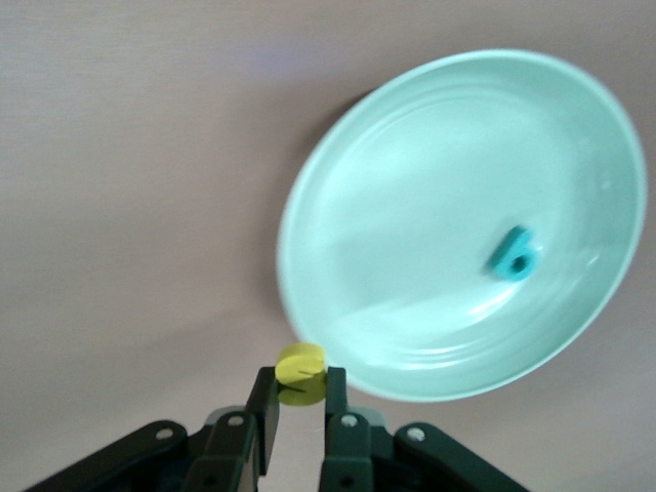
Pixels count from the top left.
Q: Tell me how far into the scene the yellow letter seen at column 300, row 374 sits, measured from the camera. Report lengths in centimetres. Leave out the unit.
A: 14.5
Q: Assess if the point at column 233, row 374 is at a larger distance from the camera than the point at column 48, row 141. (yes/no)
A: Yes
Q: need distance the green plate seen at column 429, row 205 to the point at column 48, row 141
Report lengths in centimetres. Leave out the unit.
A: 19.2
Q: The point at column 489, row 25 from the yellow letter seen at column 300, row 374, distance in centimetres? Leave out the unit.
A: 18.2
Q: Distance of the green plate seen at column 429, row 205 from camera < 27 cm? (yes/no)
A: Yes
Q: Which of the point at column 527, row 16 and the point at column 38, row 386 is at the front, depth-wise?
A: point at column 527, row 16
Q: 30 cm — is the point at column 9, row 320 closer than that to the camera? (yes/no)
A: Yes
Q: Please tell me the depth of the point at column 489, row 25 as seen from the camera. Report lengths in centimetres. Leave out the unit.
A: 18.9
